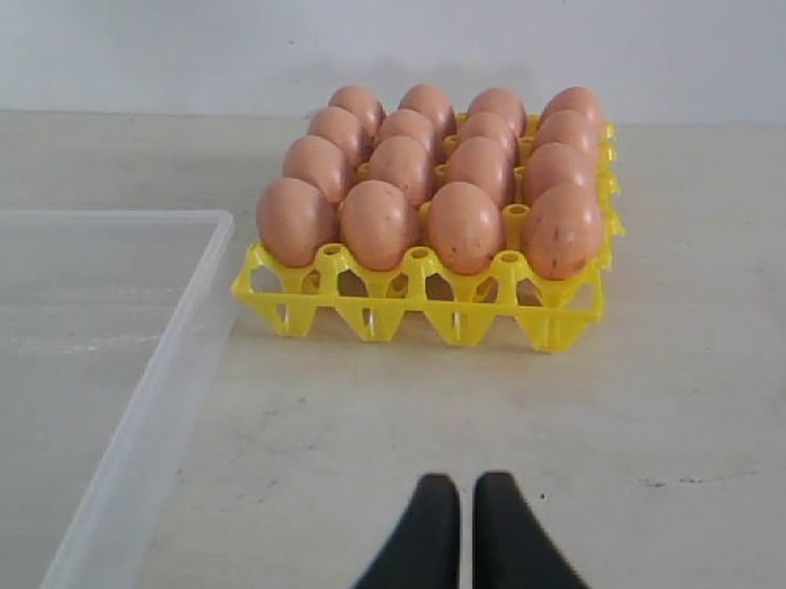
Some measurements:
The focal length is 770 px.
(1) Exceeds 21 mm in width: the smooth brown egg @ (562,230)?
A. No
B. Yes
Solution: B
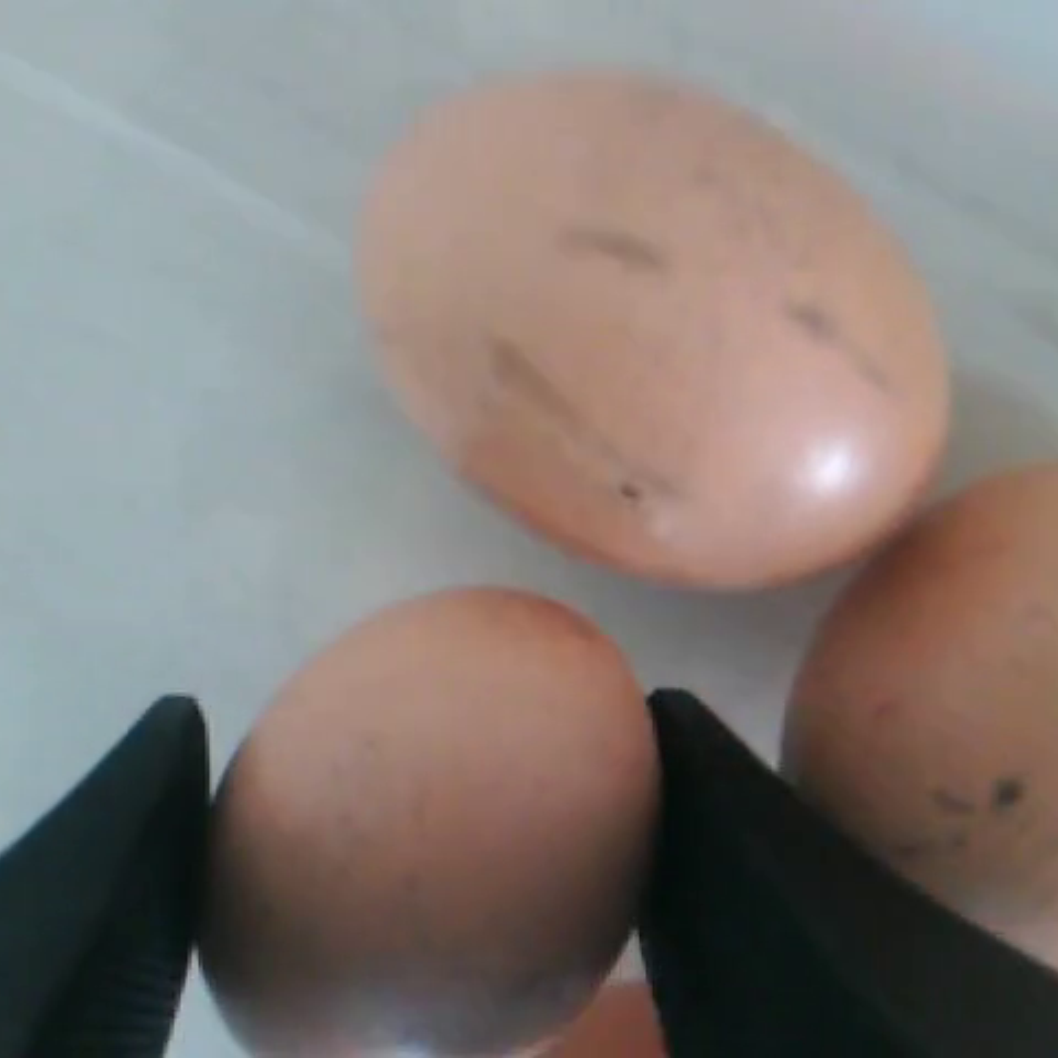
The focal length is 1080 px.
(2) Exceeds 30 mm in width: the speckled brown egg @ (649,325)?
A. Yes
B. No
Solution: A
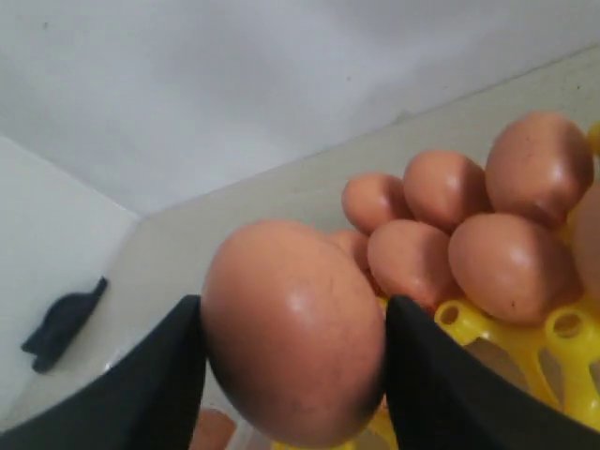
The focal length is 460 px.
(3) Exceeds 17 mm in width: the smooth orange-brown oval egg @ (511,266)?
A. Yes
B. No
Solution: A
